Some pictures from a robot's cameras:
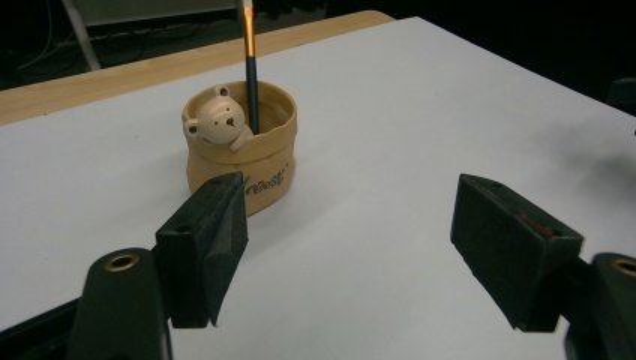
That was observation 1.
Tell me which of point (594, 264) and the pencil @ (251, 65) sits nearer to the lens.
point (594, 264)

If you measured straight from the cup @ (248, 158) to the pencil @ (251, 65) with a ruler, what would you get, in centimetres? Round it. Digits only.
8

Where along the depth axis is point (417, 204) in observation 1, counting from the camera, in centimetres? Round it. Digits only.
29

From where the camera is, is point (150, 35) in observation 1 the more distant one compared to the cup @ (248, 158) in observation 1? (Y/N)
Y

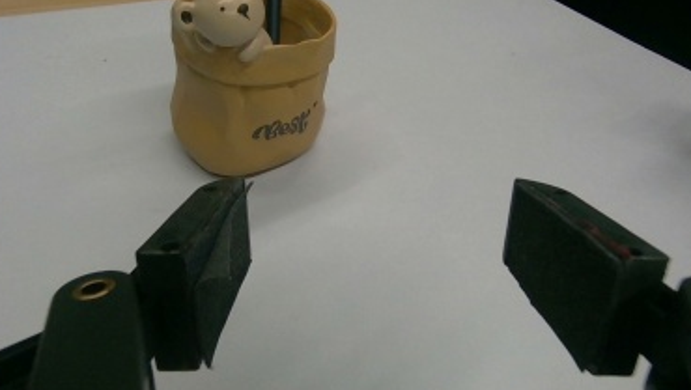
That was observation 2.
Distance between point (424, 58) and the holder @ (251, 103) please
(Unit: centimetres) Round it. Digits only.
22

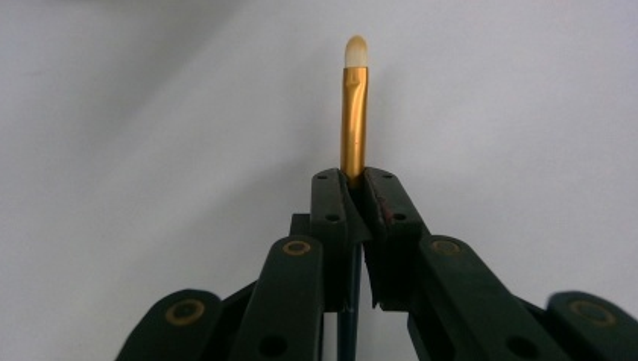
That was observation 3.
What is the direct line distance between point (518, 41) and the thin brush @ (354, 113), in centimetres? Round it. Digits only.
8

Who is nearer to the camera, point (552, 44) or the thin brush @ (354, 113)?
thin brush @ (354, 113)

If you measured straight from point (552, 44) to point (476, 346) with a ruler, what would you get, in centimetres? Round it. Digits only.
12

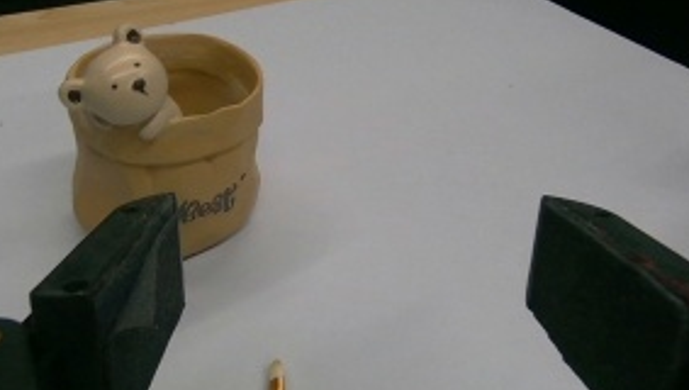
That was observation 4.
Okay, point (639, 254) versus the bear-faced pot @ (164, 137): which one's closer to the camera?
point (639, 254)

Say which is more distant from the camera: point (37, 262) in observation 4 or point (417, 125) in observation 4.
point (417, 125) in observation 4

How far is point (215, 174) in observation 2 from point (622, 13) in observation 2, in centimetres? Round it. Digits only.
71

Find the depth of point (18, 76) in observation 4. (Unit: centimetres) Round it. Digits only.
32

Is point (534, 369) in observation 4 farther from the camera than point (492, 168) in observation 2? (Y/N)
N

